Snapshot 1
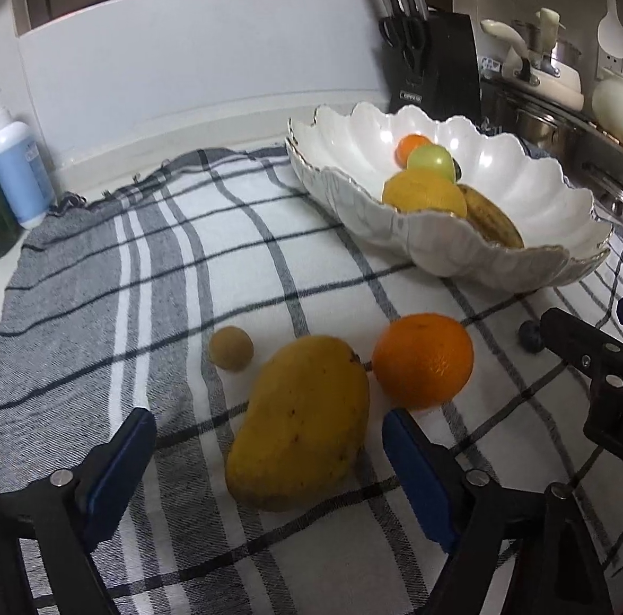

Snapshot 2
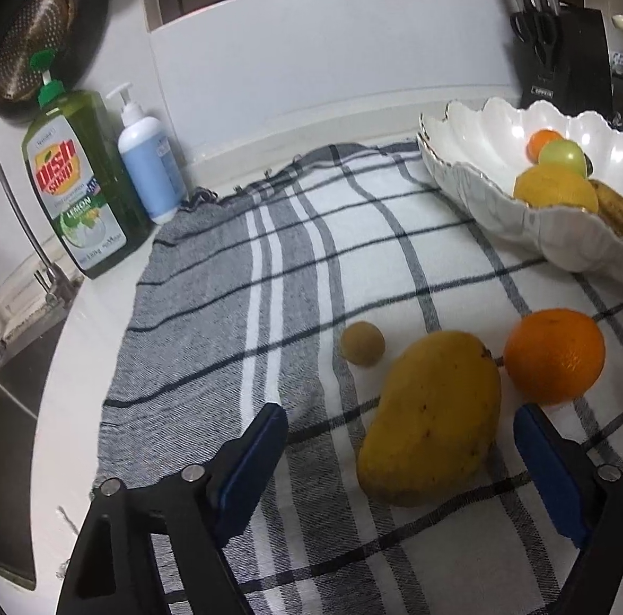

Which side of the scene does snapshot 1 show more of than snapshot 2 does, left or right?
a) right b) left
a) right
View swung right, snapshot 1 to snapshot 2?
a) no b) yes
a) no
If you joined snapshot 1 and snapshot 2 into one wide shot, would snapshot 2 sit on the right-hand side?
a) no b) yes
a) no
